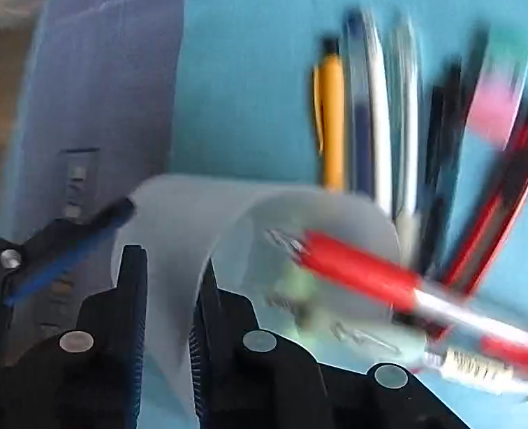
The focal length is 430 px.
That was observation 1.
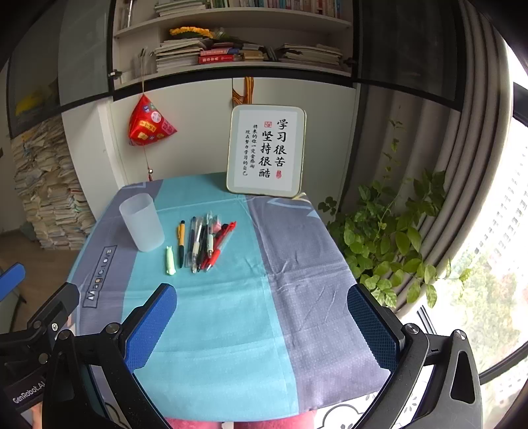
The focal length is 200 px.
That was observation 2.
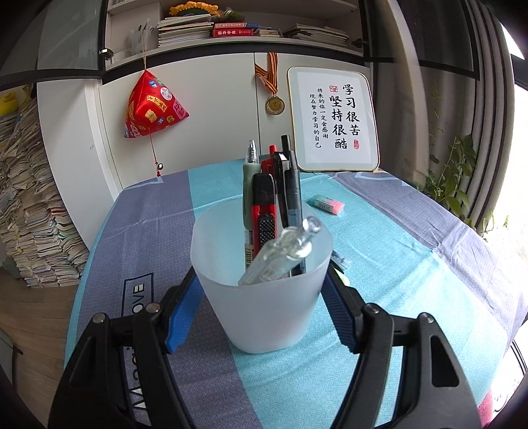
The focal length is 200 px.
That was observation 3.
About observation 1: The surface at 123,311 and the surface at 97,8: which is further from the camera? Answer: surface at 97,8
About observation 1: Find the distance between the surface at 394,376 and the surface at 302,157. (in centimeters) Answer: 13.0
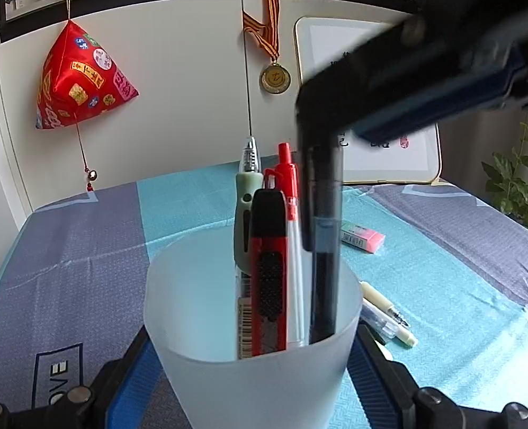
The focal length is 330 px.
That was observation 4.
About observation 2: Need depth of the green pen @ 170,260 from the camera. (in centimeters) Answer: 33.6
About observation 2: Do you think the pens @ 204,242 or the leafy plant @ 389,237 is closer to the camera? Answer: pens
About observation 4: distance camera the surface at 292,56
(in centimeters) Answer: 65.1
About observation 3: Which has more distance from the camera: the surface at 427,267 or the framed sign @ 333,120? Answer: framed sign @ 333,120
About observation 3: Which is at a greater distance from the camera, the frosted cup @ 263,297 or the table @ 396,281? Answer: table
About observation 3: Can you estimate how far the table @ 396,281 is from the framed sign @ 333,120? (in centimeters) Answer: 33.2
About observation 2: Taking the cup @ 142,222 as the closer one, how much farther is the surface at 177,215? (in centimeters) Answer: 13.0
